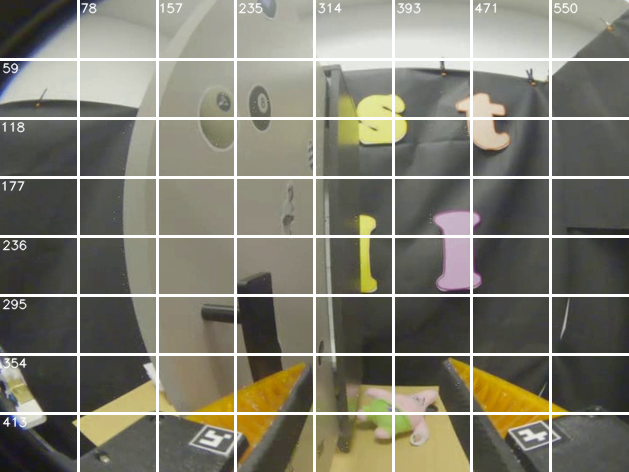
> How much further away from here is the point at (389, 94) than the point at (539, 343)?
238 mm
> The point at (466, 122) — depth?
841 mm
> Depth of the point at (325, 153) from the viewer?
437 mm
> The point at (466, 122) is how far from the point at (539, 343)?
986 mm
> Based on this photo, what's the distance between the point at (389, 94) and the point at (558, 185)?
754 mm
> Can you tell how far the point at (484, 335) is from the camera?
800 mm
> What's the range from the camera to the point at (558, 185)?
707 mm
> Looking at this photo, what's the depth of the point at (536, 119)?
730 mm
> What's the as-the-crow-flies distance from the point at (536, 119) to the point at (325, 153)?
943 mm
